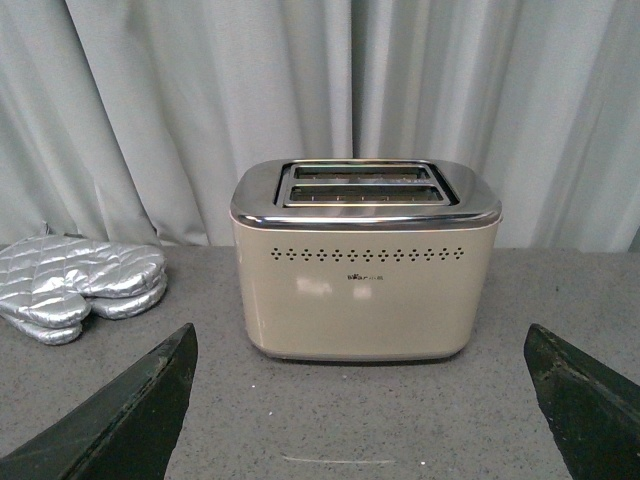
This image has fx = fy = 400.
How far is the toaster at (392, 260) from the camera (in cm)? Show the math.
Real span ≈ 23.1 cm
Edge pixels: (238, 260), (488, 260)
Apparent span = 488 − 238 = 250 px
Distance from the camera = focal length × real span / apparent span = 400 × 23.1 / 250 = 37.0 cm
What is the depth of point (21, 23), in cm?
46.6
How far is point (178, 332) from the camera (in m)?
0.094
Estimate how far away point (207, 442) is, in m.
0.358
